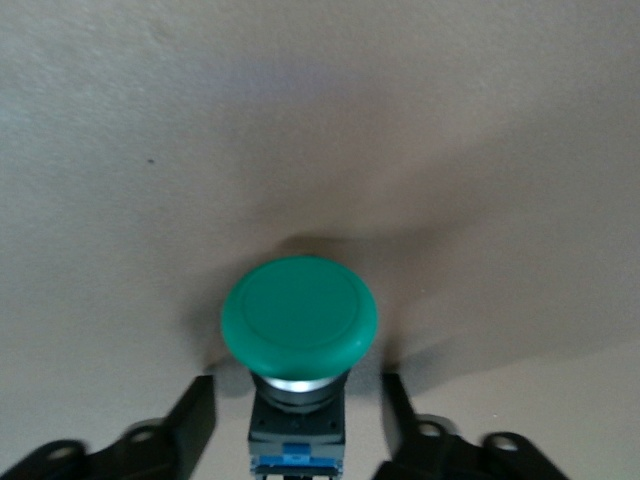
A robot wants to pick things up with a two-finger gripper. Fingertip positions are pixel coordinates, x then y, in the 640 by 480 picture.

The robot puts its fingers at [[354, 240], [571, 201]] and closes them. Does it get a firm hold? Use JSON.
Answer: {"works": false, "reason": "finger_hits_object"}

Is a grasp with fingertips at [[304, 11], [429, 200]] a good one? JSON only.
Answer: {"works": false, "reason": "misses"}

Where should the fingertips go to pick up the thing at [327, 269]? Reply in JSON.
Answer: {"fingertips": [[212, 292], [400, 260]]}

